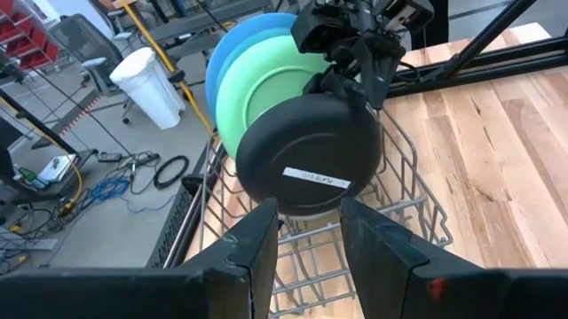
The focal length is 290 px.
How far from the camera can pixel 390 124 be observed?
585 mm

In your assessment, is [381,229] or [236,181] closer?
[381,229]

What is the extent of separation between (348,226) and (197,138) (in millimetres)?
2396

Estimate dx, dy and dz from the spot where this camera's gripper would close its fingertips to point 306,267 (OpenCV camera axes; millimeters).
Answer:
(21, 142, 330)

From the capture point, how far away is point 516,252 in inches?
13.96

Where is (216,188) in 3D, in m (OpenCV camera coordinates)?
(-0.155, 0.058, 0.641)

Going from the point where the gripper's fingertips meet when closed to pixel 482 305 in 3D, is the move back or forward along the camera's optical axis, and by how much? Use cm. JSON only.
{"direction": "back", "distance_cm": 6.8}

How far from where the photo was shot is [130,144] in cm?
270.7

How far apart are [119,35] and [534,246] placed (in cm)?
368.4

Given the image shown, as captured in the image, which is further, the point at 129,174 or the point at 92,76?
the point at 92,76

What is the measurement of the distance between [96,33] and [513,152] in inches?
138.61

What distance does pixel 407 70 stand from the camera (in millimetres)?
642

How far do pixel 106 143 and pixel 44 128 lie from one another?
54.6 centimetres

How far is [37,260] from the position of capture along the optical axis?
6.523ft

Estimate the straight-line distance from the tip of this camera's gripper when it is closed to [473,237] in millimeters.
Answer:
374

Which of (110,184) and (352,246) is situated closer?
(352,246)

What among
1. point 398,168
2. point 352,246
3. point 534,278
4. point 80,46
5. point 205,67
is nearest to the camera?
point 534,278

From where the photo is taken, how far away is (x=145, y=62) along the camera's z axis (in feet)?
7.73

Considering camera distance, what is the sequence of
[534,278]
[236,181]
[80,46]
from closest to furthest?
[534,278] < [236,181] < [80,46]

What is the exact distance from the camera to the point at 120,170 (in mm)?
2423

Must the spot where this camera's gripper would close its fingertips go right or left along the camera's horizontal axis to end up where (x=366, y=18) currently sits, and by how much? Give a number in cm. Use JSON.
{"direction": "right", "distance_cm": 7.3}

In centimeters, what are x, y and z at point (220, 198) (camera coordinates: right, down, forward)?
(-14.0, 7.6, 61.2)

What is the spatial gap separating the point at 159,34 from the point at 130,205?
147.6 centimetres

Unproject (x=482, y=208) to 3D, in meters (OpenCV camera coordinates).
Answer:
(0.279, 0.066, 0.406)

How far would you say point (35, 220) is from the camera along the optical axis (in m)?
2.36

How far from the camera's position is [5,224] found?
7.975 feet

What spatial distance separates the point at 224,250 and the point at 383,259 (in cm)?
3.9
